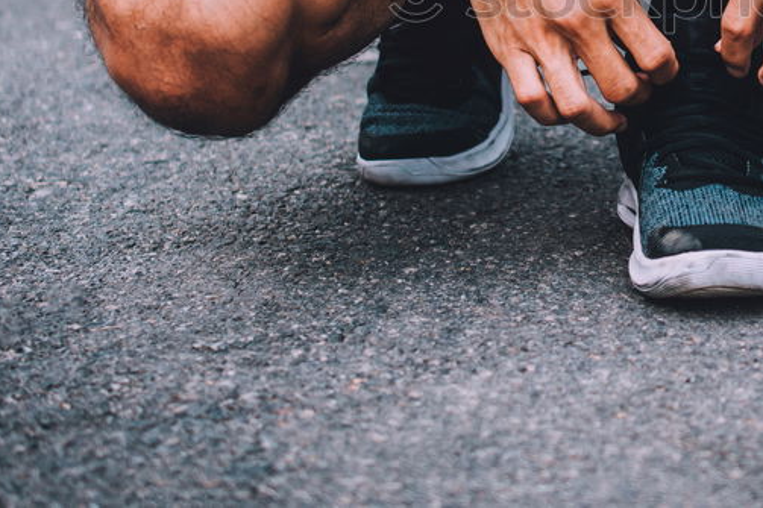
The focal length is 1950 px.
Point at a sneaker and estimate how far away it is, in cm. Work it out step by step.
Location: (713, 187)
Edge pixels: (677, 32), (747, 293)
Span in pixels = √((747 − 677)² + (293 − 32)²) = 270 px
Physical span ≈ 14.3 cm
Distance from the camera = focal length × physical span ÷ span in pixels = 1950 × 14.3 ÷ 270 = 103.3 cm
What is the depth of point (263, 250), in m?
1.086
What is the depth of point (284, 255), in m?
1.080
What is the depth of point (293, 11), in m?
1.008
